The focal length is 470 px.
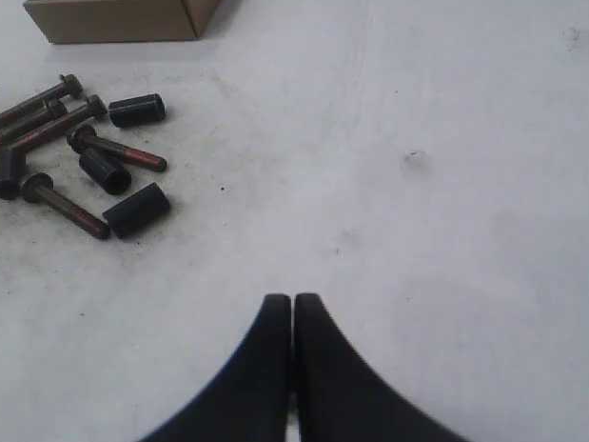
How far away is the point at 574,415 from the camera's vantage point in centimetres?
17.7

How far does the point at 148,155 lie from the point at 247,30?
0.496 ft

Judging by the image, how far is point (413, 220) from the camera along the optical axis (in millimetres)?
239

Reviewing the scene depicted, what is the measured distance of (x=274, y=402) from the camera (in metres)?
0.07

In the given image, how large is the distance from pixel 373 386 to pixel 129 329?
17.9 centimetres

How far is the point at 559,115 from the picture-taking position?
0.871 feet

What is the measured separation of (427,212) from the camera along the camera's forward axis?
24.1cm

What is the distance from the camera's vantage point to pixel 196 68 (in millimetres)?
355

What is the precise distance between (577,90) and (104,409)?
30.2 centimetres

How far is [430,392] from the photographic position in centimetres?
19.0

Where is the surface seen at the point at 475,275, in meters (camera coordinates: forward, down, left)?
(0.216, 0.025, -0.083)

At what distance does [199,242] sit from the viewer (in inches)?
9.99

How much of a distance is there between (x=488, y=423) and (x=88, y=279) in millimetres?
200

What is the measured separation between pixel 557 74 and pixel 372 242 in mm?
165

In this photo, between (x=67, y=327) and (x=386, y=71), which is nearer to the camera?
(x=67, y=327)

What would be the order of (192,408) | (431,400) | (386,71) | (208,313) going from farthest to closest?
(386,71), (208,313), (431,400), (192,408)

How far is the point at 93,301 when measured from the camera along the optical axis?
0.24 metres

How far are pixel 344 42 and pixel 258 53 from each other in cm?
6.6

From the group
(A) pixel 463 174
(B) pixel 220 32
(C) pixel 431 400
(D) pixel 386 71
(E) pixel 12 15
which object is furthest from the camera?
(E) pixel 12 15

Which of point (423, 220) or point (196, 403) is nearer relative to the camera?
point (196, 403)

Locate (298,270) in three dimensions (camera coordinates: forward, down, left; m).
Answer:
(0.233, 0.024, -0.002)

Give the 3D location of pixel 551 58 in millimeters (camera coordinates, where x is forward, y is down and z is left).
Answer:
(295, -103, -163)

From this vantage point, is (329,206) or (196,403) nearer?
(196,403)
